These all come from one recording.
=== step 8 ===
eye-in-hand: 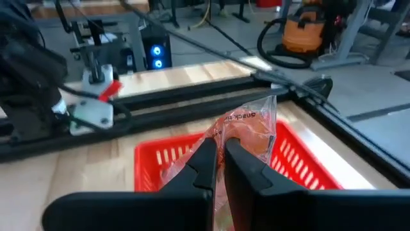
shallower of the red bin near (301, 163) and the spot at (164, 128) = red bin near (301, 163)
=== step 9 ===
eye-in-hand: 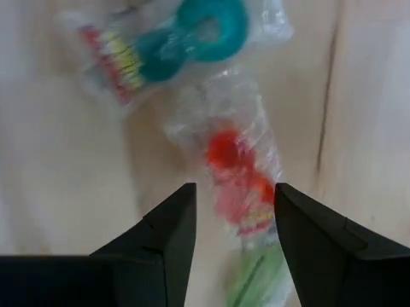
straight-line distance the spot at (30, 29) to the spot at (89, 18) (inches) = 0.8
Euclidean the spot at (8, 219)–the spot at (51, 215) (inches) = 0.7
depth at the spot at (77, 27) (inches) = 3.8
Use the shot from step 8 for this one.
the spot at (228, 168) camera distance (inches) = 3.5
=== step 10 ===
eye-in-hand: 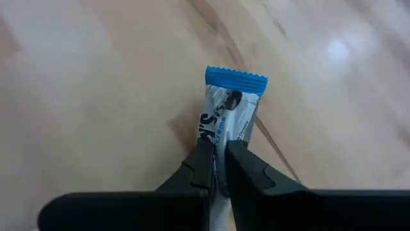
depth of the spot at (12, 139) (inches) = 4.2
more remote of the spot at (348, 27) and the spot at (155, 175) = spot at (348, 27)
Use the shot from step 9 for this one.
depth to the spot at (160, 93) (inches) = 4.2
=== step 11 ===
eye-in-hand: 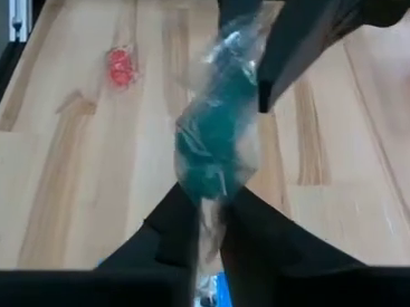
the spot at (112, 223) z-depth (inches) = 11.2
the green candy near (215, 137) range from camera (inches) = 3.3
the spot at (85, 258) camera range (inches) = 10.5
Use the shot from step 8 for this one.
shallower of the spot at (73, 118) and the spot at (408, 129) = spot at (73, 118)
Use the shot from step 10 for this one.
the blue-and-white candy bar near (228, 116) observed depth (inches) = 4.0
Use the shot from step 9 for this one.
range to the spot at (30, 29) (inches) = 3.8
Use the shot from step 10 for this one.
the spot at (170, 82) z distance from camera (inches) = 4.9
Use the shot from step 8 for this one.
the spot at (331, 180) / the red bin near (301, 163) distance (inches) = 1.3
